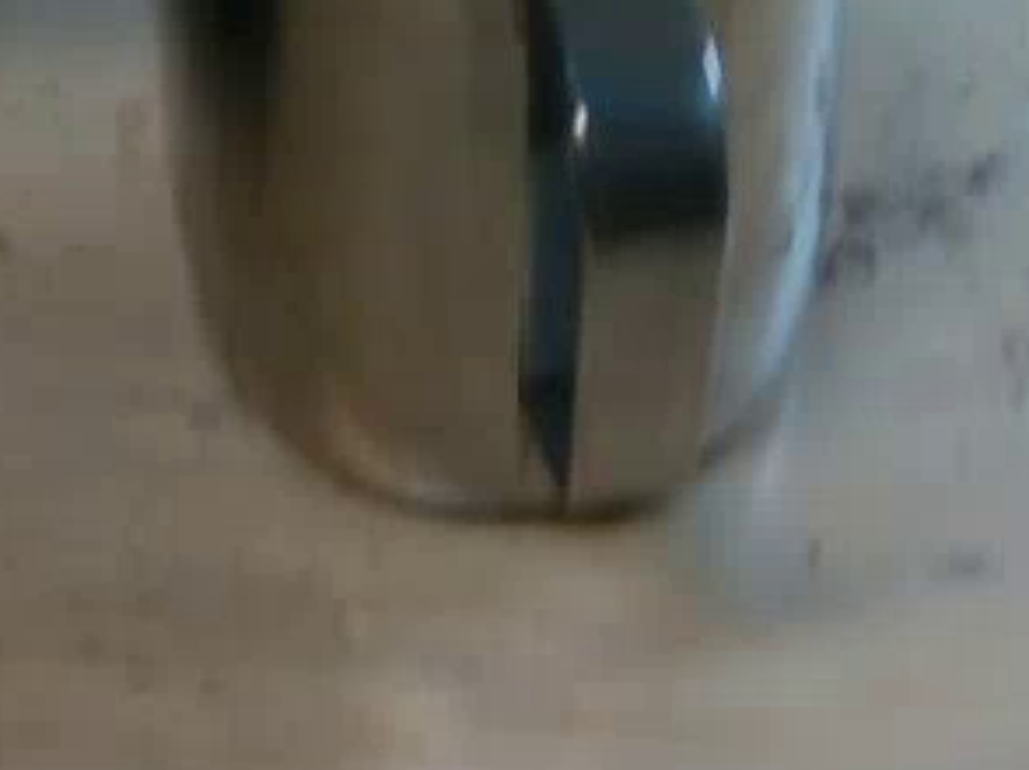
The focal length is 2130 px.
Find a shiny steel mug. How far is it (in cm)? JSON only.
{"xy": [491, 68], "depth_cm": 20.1}
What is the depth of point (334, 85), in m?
0.208
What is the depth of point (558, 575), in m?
0.251
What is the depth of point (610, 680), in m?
0.241
